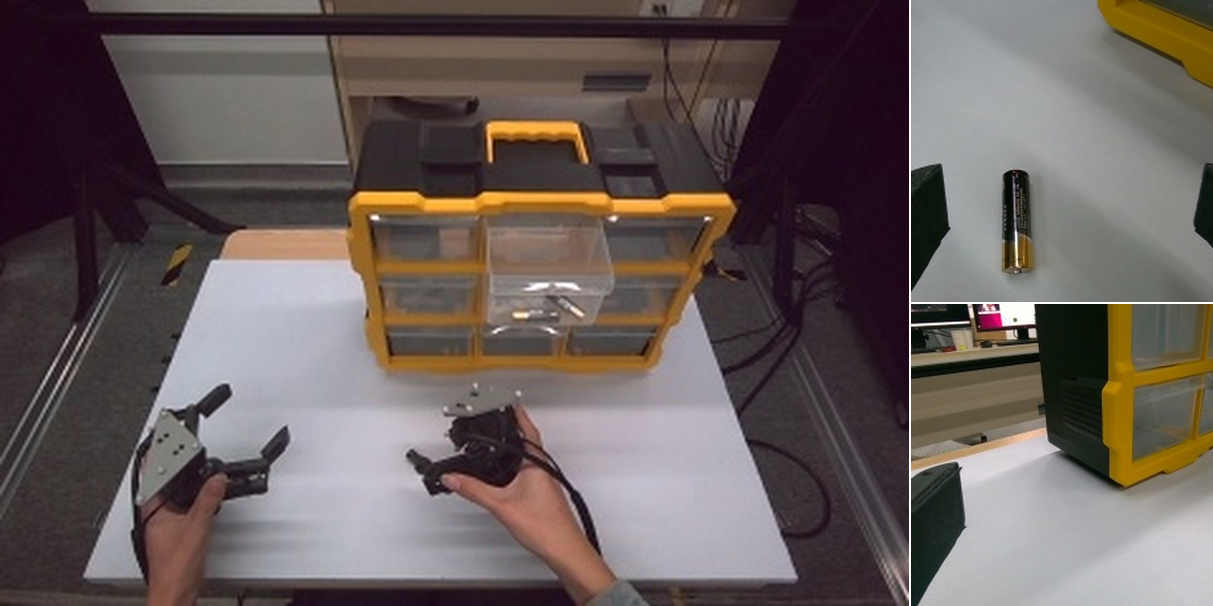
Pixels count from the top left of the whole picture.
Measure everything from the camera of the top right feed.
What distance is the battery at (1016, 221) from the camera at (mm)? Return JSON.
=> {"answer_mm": 133}
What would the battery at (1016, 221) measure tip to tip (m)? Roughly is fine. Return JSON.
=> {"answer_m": 0.05}
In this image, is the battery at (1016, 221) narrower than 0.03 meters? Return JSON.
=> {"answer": true}
